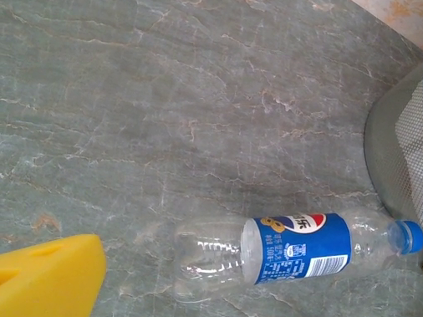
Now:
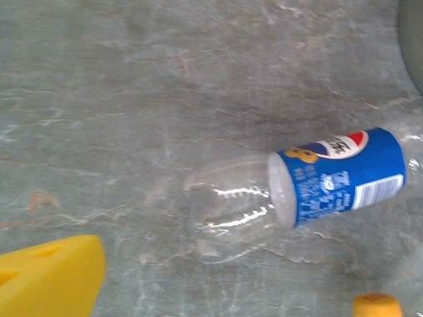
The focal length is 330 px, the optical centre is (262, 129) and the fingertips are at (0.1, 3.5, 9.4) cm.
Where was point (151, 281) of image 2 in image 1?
[123, 312]
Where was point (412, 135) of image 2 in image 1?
[360, 224]
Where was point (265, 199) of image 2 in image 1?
[234, 256]
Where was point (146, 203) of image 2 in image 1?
[135, 241]
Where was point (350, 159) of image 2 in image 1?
[309, 234]
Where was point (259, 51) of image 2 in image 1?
[252, 132]
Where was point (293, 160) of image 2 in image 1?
[266, 227]
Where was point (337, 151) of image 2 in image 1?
[300, 227]
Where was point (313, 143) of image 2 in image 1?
[283, 216]
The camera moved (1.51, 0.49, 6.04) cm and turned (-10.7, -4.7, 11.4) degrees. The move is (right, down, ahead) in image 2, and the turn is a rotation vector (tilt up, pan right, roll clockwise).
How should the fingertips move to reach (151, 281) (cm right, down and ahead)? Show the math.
Match in image 1: (123, 312)
Lens distortion: small
Corrected for the turn = (123, 312) rotated by (10.7, 4.7, -11.4) degrees = (192, 253)
Parallax in x = 192 - 151 = 41 px
Pixels from centre = 192 - 262 = -70 px
Depth = (focal length × move right - pixels from centre × move ahead) / parallax = (330 × 1.51 - (-70) × 6.04) / 41 = (498.3 - (-422.8)) / 41 = 921.1 / 41 = 22.5 cm
Right of the camera = (x - centre x) × depth / focal length = (151 - 262) × 22.5 / 330 = -7.6 cm
Down from the camera = (y - centre y) × depth / focal length = (281 - 129) × 22.5 / 330 = 10.4 cm
Offset = (right, down, depth) - fingertips = (-7.6, 10.4, 22.5) - (0.1, 3.5, 9.4) = (-7.7, 6.9, 13.1) cm
Between the fingers? no
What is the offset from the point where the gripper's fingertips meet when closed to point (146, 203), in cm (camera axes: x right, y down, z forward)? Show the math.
Match in image 1: (135, 241)
Lens distortion: small
Corrected for the turn = (135, 241) rotated by (10.7, 4.7, -11.4) degrees = (187, 192)
Parallax in x = 187 - 146 = 41 px
Pixels from centre = 187 - 262 = -75 px
Depth = (focal length × move right - pixels from centre × move ahead) / parallax = (330 × 1.51 - (-75) × 6.04) / 41 = (498.3 - (-453)) / 41 = 951.3 / 41 = 23.2 cm
Right of the camera = (x - centre x) × depth / focal length = (146 - 262) × 23.2 / 330 = -8.2 cm
Down from the camera = (y - centre y) × depth / focal length = (203 - 129) × 23.2 / 330 = 5.2 cm
Offset = (right, down, depth) - fingertips = (-8.2, 5.2, 23.2) - (0.1, 3.5, 9.4) = (-8.3, 1.7, 13.8) cm
Between the fingers? no
